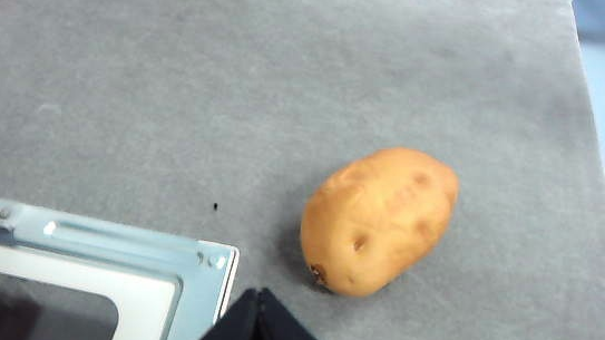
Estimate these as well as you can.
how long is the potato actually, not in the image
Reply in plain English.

close to 90 millimetres

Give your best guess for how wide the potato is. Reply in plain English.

Maybe 60 millimetres.

